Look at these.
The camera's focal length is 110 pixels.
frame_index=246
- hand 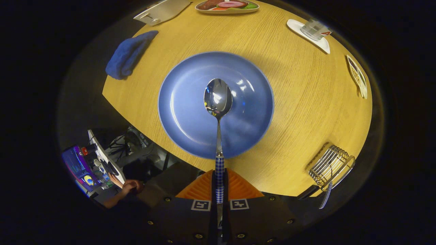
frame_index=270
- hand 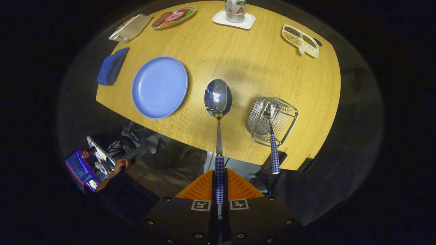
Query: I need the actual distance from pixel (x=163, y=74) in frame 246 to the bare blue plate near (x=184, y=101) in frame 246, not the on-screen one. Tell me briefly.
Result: About 9.8 cm apart.
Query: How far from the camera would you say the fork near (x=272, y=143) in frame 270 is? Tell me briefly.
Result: Looks like 20.4 cm.
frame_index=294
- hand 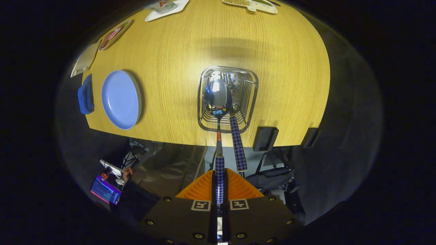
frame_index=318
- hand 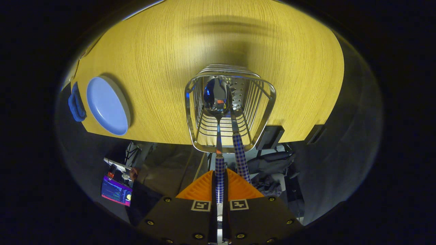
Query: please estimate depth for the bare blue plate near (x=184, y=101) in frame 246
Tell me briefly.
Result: Roughly 20.0 cm from the viewpoint.
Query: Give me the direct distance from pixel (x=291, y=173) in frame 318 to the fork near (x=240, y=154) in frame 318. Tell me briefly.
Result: Around 89.9 cm, point to point.
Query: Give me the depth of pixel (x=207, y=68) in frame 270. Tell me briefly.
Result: Maybe 26.5 cm.
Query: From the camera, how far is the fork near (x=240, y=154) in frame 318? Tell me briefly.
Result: That's 13.4 cm.
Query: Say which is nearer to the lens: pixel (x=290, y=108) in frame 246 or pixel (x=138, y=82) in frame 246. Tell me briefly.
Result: Pixel (x=290, y=108) in frame 246 is nearer.
